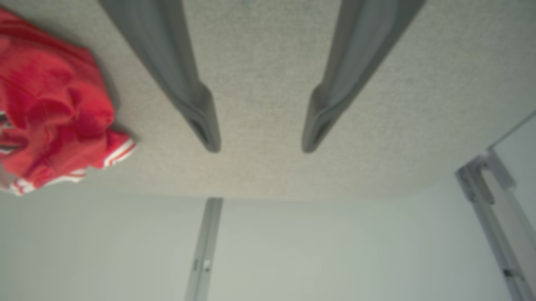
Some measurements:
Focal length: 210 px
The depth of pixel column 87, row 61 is 19 cm.
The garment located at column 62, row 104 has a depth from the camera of 18 cm.
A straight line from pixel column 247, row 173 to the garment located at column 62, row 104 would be 25 cm long.
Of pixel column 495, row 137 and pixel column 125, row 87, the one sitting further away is pixel column 495, row 137.
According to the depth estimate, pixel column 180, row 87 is 7 cm from the camera.
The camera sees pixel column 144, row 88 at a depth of 22 cm.
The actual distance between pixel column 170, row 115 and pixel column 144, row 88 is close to 4 cm.
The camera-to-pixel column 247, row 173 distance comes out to 36 cm.
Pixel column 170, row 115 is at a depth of 25 cm.
